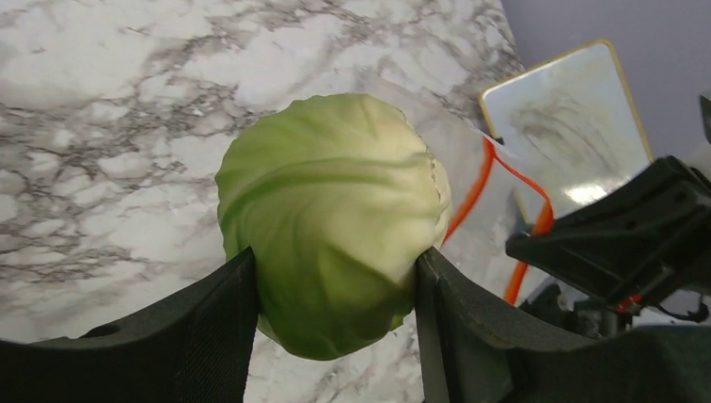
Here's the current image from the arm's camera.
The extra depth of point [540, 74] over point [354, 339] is 490 mm.
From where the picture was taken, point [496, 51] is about 734 mm away.
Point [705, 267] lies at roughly 258 mm from the camera.
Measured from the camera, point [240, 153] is 139 mm away.
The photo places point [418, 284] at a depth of 131 mm.
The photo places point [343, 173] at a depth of 122 mm.
